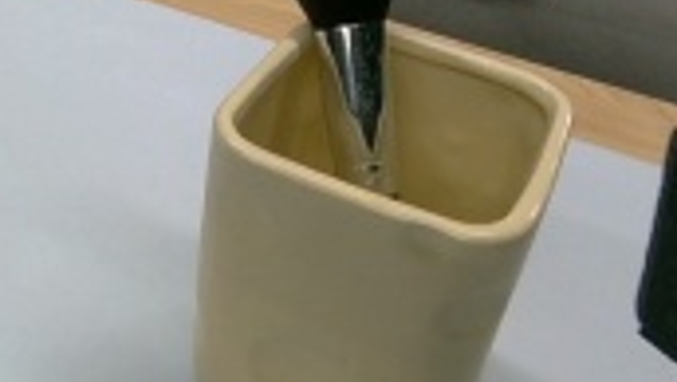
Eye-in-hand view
The cup at (379, 261) and the brush at (348, 17) differ in depth, and the closer of them is the cup.
The 3D distance between the brush at (348, 17) and the surface at (423, 332) comes to 8.7 cm.
The camera sees the surface at (497, 1) at a depth of 189.8 cm.
Relative to the camera, the surface at (584, 175) sits at a depth of 40.8 cm.
Of the two, the surface at (37, 230) and the surface at (423, 332), the one nearest the camera is the surface at (423, 332).
Between the surface at (442, 254) and the surface at (37, 257), the one that lies farther from the camera is the surface at (37, 257).
